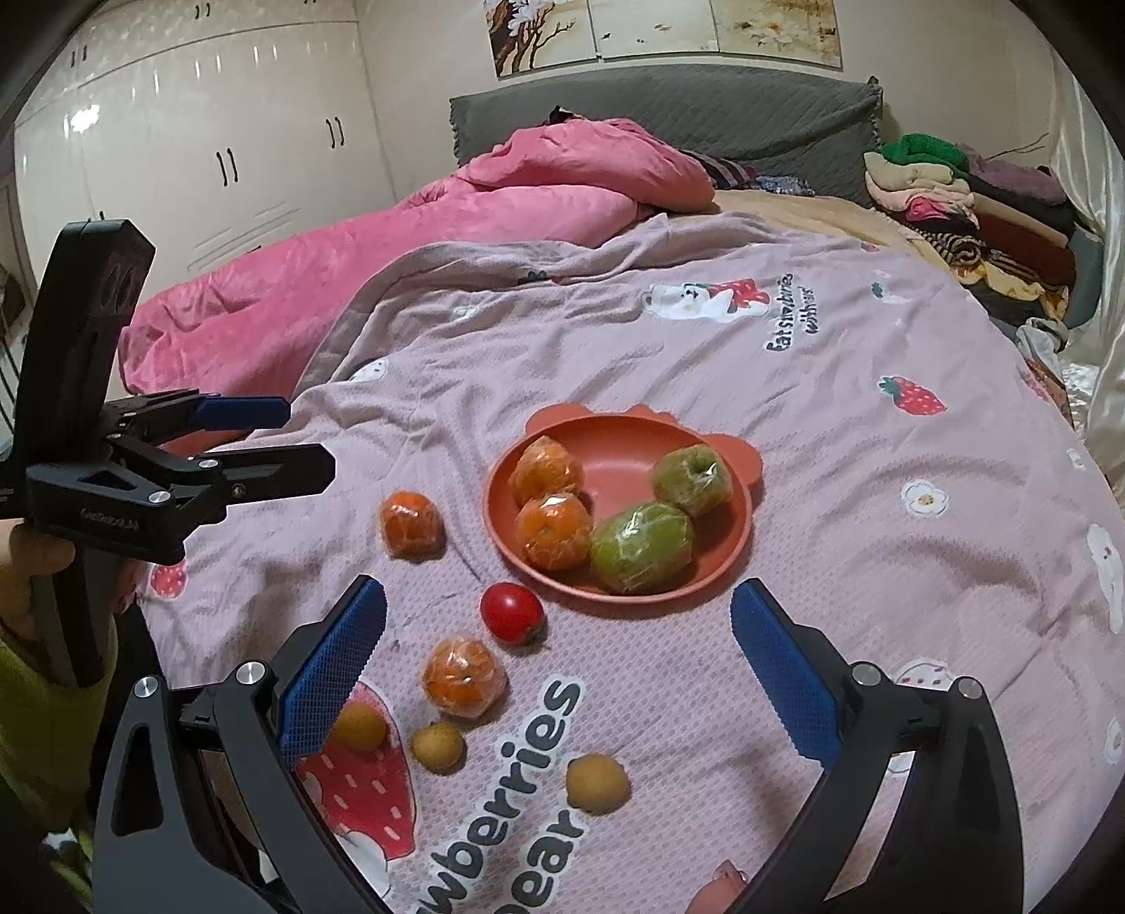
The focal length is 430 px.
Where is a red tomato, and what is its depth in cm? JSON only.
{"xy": [512, 612], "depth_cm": 19.6}
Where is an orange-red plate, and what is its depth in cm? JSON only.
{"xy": [619, 461], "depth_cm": 28.0}
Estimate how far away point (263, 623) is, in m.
0.213
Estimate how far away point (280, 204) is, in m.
1.688
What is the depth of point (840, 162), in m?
1.192
